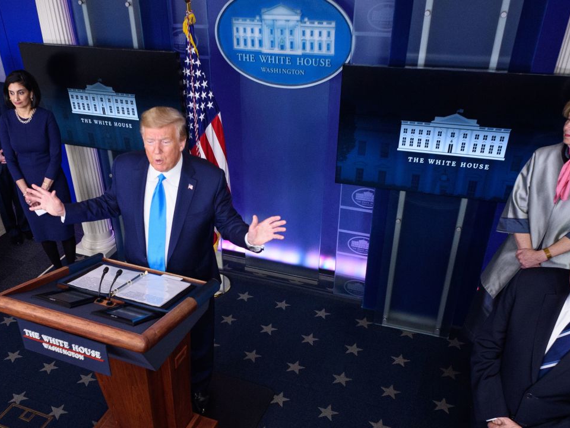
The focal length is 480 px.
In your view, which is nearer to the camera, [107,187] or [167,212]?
[167,212]

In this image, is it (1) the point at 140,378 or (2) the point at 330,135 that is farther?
(2) the point at 330,135

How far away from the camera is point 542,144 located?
2.91 metres

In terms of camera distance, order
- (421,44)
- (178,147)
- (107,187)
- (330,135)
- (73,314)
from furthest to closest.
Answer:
(107,187) > (330,135) > (421,44) > (178,147) > (73,314)

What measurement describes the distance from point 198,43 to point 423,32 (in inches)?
72.0

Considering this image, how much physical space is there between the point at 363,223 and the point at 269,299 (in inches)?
44.4

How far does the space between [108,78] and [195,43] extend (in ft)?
2.42

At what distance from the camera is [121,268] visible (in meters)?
2.43

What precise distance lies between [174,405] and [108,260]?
85 cm

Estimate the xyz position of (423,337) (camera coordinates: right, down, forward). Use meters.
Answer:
(1.16, 1.03, 3.96)

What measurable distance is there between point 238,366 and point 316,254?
1.31 m

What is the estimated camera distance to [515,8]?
2.78 metres

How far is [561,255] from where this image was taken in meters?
2.85

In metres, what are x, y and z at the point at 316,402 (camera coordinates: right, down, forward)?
(0.22, 1.32, 3.33)

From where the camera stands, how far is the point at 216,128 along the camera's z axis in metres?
3.87

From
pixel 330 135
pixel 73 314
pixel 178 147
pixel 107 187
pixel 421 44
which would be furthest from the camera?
pixel 107 187

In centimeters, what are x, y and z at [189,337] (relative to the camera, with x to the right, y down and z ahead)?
(-50, 65, 251)

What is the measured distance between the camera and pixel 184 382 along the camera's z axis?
2606 millimetres

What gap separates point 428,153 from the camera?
3.13m

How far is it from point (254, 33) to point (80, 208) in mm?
1905

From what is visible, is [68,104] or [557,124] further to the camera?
[68,104]

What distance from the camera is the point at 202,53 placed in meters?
3.91

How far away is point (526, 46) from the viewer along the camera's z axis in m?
2.84
